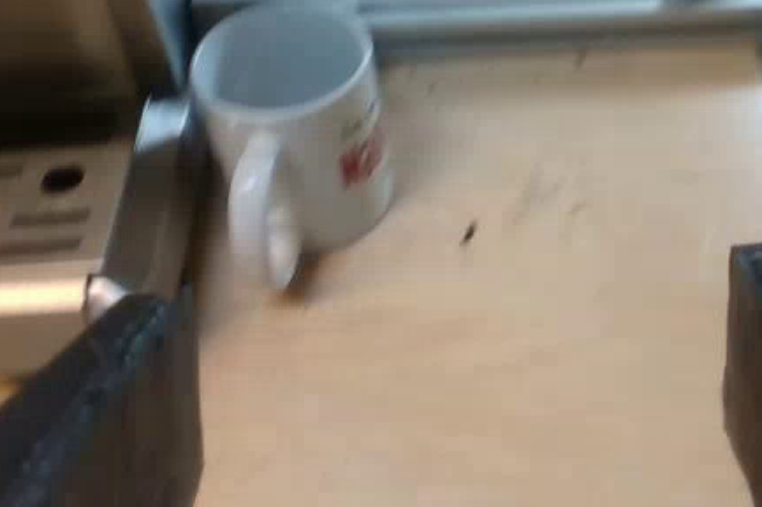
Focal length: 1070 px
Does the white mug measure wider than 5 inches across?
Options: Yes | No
No

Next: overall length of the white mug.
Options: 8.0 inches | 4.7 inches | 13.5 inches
4.7 inches

